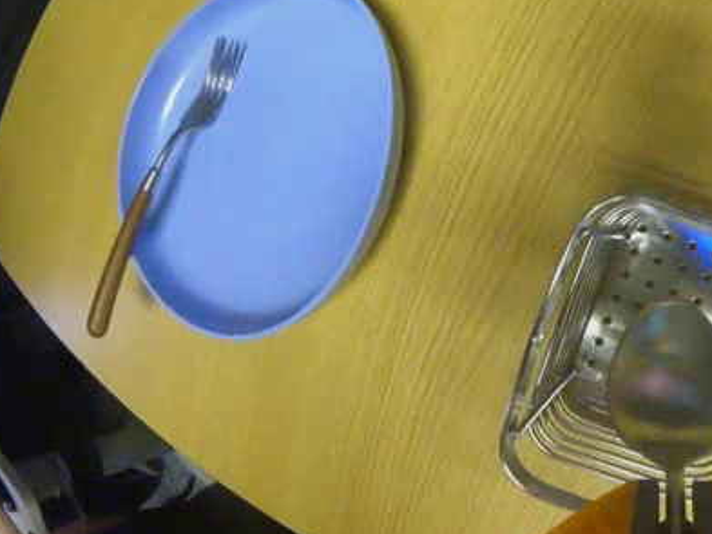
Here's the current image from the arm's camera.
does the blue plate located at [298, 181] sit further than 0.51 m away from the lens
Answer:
No.
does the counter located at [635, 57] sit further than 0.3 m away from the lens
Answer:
No.
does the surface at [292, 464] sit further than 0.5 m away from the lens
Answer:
No.
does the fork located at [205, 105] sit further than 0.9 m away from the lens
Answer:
No.
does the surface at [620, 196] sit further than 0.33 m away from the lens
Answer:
No.
